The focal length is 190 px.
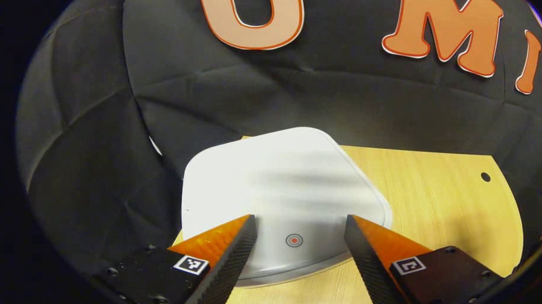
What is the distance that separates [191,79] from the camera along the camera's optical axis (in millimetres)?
471

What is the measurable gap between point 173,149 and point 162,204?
26.0 cm

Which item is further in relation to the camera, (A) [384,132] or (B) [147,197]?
(B) [147,197]

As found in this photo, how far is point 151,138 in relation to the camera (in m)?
0.673

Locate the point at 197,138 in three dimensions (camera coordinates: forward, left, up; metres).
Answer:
(0.665, 0.271, 0.050)

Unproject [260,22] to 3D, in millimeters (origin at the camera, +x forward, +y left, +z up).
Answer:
(315, 35, 310)

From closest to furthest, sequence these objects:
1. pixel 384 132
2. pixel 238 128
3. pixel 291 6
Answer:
pixel 291 6 < pixel 384 132 < pixel 238 128

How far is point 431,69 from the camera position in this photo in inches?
10.53

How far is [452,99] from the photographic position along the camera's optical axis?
0.295 meters

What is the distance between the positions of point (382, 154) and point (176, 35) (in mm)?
708

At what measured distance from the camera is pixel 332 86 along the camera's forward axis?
401mm

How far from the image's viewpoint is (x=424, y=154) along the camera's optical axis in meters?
0.464

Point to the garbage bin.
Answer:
[281,188]

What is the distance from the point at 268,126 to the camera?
564 millimetres

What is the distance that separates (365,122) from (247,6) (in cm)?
44.6

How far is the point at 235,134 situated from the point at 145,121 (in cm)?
38.7

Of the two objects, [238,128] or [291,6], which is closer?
[291,6]

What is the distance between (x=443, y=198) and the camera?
343mm
